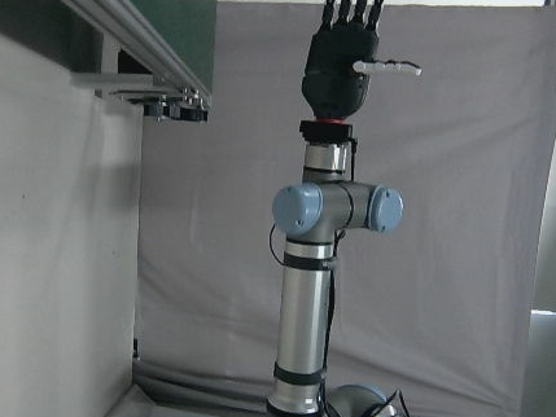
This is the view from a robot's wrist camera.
range to the surface at (379, 206) = 1.0 m
range to the surface at (161, 33) = 0.7 m
range to the surface at (227, 201) = 1.4 m
range to the surface at (341, 40) = 1.0 m
range to the surface at (193, 376) = 1.4 m
range to the surface at (152, 181) = 1.4 m
the surface at (358, 303) camera depth = 1.4 m
